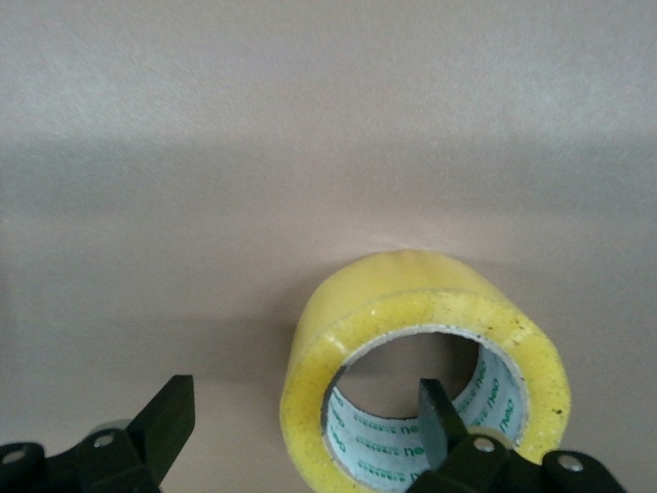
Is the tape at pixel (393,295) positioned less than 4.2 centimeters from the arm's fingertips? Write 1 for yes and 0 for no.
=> 0
